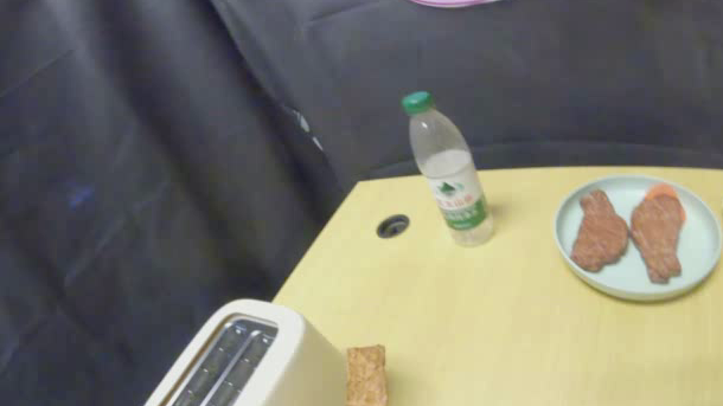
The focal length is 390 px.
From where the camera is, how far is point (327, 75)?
0.69m

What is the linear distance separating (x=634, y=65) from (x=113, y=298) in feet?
3.00

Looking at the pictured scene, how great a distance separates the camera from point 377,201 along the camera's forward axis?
0.70 metres

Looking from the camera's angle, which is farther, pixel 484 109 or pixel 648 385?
pixel 484 109

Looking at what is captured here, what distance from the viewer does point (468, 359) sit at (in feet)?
1.12

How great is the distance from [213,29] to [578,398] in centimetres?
87.7

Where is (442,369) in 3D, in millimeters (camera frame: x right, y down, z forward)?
(81, 186, 342)

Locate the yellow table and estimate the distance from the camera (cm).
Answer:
(551,349), 31.1 cm

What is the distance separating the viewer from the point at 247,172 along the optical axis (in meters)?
0.76

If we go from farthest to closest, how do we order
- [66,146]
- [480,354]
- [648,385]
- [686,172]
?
[66,146] > [686,172] > [480,354] > [648,385]

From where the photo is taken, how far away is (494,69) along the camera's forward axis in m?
0.54

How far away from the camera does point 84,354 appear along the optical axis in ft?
1.61

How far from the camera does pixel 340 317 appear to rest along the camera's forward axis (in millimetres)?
473

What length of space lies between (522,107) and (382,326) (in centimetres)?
44.2

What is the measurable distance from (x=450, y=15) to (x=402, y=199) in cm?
36.6

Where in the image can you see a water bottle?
(449, 173)

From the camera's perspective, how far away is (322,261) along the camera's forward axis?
0.61m

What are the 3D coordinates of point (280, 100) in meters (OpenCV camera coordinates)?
(-0.164, -0.250, 0.768)

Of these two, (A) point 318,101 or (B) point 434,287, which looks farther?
(A) point 318,101
